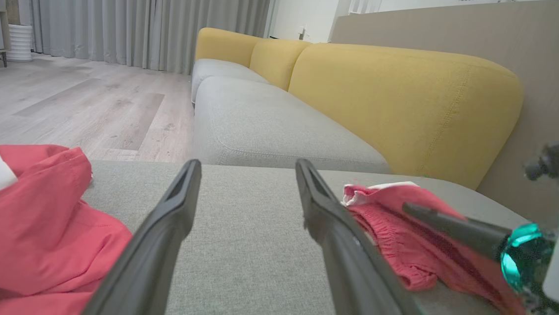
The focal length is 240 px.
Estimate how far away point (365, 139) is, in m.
0.899
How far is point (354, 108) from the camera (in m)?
0.989
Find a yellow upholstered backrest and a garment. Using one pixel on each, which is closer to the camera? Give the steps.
Yellow upholstered backrest: at (427, 103), depth ≈ 69.1 cm
Garment: at (27, 247), depth ≈ 16.2 cm
Compare the depths: 16.2 < 69.1
Answer: garment
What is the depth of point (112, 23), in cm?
299.9
